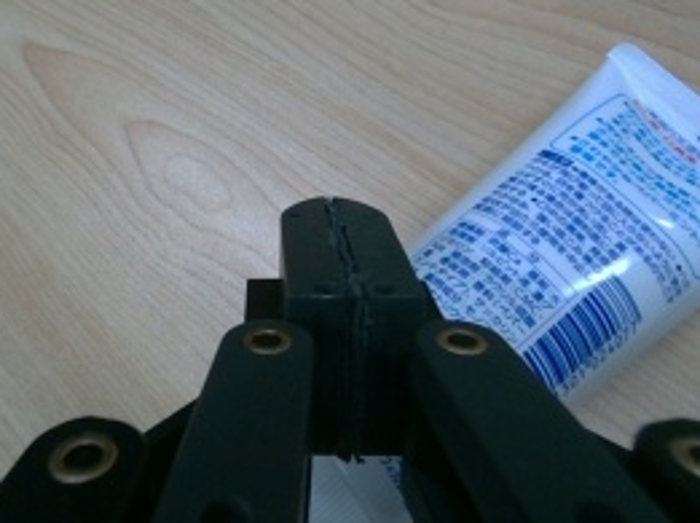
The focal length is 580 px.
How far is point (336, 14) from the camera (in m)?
0.188
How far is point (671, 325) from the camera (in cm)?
11.6
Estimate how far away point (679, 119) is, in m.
0.140
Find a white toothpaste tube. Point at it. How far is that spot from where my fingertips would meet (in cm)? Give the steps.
Where the fingertips would meet: at (326, 253), depth ≈ 11.2 cm
White toothpaste tube: at (642, 202), depth ≈ 12.0 cm
Ahead = object depth - fingertip depth = 12.0 - 11.2 = 0.8 cm
Right of the fingertips ≈ 6.6 cm
Down from the fingertips ≈ -1.0 cm
Total distance = sqrt(ahead^2 + right^2 + down^2) = sqrt(0.8^2 + 6.6^2 + (-1.0)^2) = 6.7 cm
